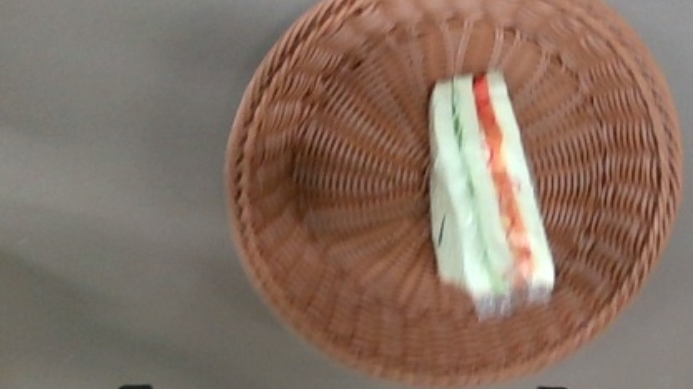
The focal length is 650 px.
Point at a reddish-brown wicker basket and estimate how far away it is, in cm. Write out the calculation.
Position in the image: (329, 152)
Endpoints: (229, 201), (679, 141)
Size in the image = sqrt((679 - 229)^2 + (201 - 141)^2) = 454 px
True size ≈ 28.9 cm
Distance from the camera = focal length * true size / size in the image = 650 * 28.9 / 454 = 41.4 cm
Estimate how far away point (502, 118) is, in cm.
40.0
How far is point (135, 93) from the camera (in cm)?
44.4
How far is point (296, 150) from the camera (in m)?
0.45
